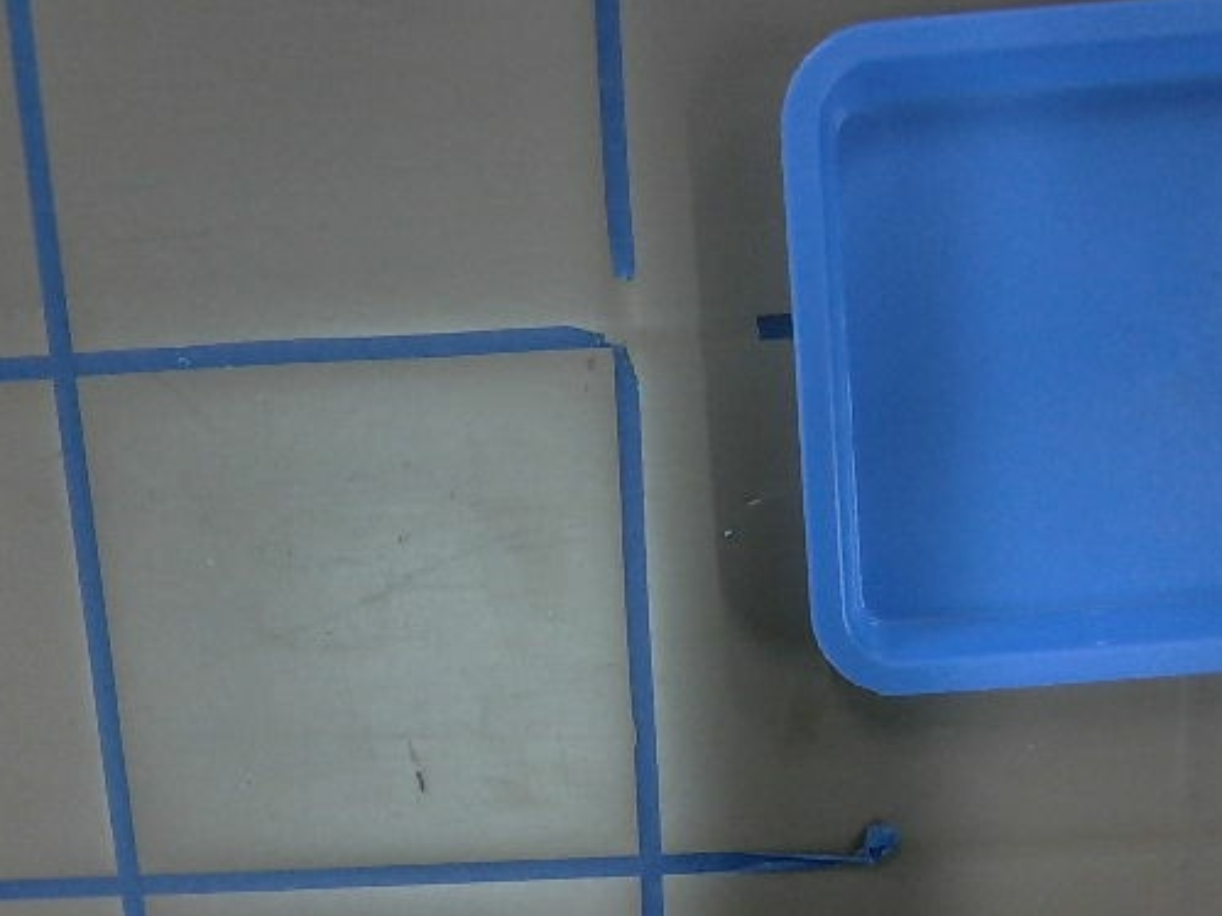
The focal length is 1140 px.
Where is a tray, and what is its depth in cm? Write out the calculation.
Position in the image: (1113, 241)
Opposite edges: (1102, 3), (1144, 675)
Apparent span = √((1144 - 1102)² + (675 - 3)²) = 673 px
Real span ≈ 26.3 cm
Distance = focal length · real span / apparent span = 1140 · 26.3 / 673 = 44.5 cm
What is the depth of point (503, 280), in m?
0.478
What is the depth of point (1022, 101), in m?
0.459
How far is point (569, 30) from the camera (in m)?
0.461
